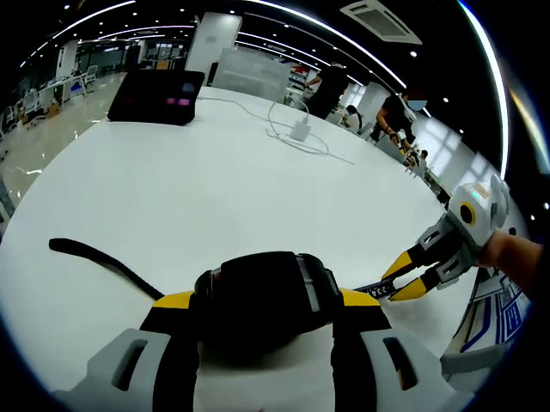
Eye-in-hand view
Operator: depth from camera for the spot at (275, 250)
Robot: approximately 19 cm
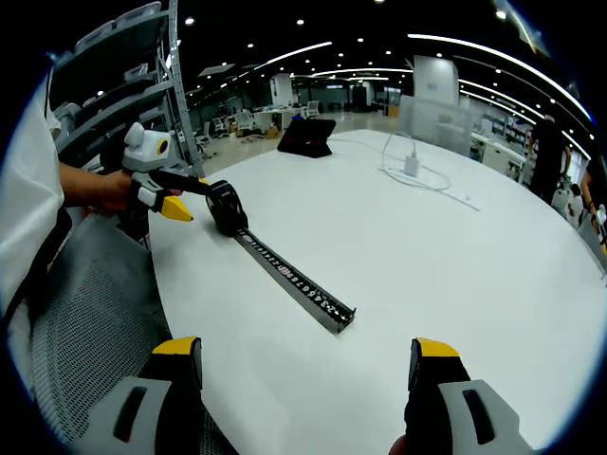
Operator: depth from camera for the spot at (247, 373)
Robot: approximately 16 cm
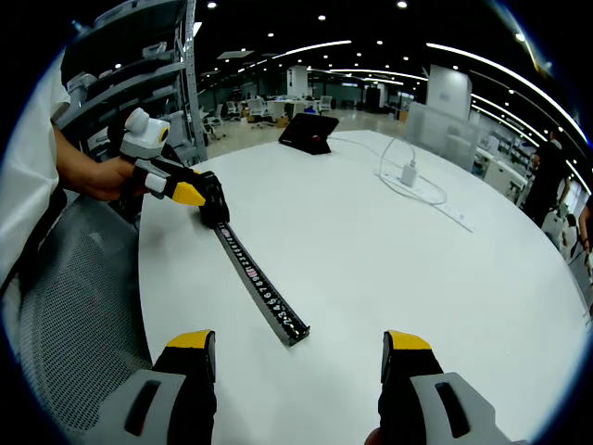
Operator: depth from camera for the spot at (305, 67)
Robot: approximately 424 cm
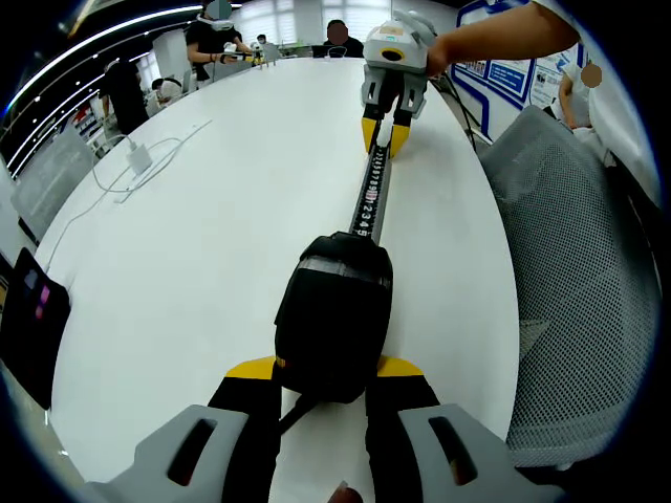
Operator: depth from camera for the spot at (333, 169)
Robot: approximately 26 cm
